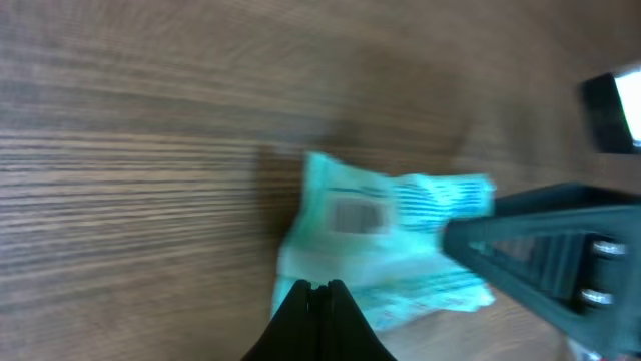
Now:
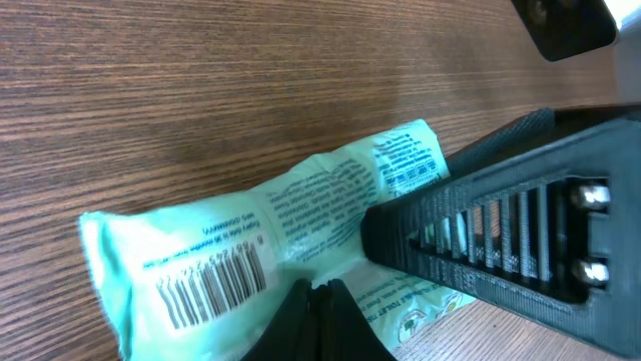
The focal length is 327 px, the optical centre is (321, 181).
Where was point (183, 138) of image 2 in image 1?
[293, 125]
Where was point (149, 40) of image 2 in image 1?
[289, 51]
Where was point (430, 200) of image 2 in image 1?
moved
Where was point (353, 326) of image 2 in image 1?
on the gripper
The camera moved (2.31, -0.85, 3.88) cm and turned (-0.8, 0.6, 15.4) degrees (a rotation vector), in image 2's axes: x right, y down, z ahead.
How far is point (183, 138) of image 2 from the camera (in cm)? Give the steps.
Match in image 1: (293, 125)
Lens distortion: small
With the camera's turn undone = (293, 125) rotated by (0.8, -0.6, -15.4) degrees = (275, 130)
Shift in x = 275 - 183 = 92 px
Pixels from centre = 275 - 321 = -46 px
Depth = (focal length * move right - pixels from centre * move ahead) / shift = (327 * 2.31 - (-46) * 3.88) / 92 = (755.37 - (-178.48)) / 92 = 933.85 / 92 = 10.2 cm
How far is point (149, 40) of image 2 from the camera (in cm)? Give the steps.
Match in image 1: (289, 51)
Lens distortion: small
With the camera's turn undone = (289, 51) rotated by (0.8, -0.6, -15.4) degrees = (251, 59)
Shift in x = 251 - 149 = 102 px
Pixels from centre = 251 - 321 = -70 px
Depth = (focal length * move right - pixels from centre * move ahead) / shift = (327 * 2.31 - (-70) * 3.88) / 102 = (755.37 - (-271.6)) / 102 = 1026.97 / 102 = 10.1 cm
